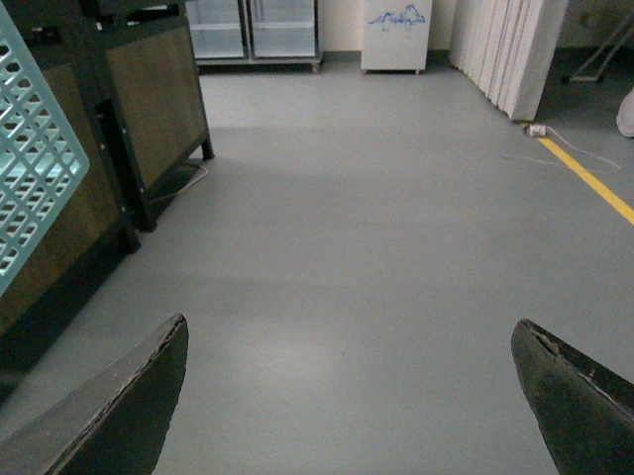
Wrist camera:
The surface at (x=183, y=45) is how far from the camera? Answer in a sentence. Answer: I'd say 1484 millimeters.
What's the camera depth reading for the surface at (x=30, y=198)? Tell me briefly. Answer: Roughly 357 millimeters.
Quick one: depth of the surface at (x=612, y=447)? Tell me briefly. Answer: Depth: 70 millimeters.
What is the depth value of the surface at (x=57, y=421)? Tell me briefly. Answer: Roughly 64 millimeters.
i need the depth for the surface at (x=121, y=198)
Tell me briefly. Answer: About 1128 millimeters from the camera.
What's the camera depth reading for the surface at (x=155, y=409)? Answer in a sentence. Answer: It's roughly 82 millimeters from the lens.
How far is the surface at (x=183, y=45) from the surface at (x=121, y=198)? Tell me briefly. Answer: About 720 millimeters.
